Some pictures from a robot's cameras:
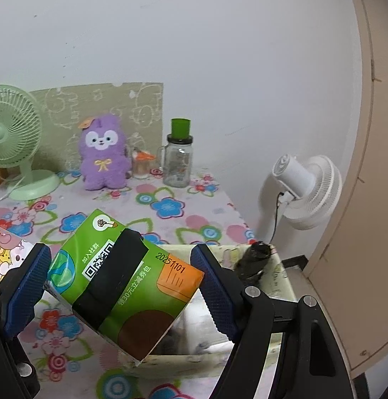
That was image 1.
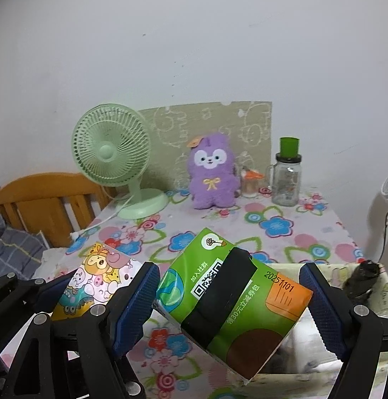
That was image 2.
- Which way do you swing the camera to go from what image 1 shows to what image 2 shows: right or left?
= left
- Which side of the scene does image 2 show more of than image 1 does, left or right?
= left
